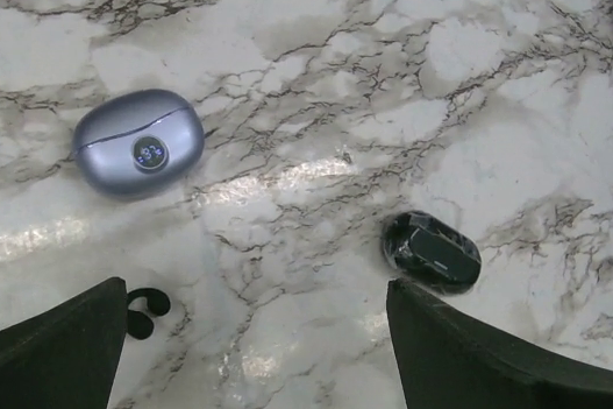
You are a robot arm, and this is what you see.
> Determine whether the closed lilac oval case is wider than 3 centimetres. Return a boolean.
True
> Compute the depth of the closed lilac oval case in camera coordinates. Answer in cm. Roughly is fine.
21 centimetres
